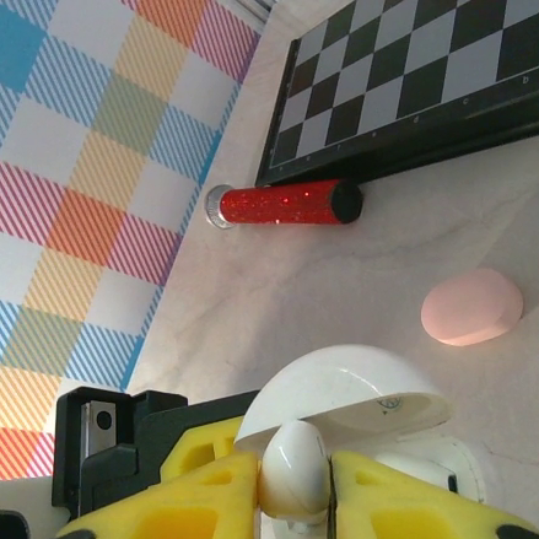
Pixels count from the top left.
**Question:** how far is it the white earbud at (294, 485) to the pink pebble-shaped case at (476, 306)
**Answer:** 23.7 cm

**Question:** Width across the white earbud, please.
**Answer:** 1.1 cm

**Question:** From this photo, how wide is the pink pebble-shaped case?
**Answer:** 4.1 cm

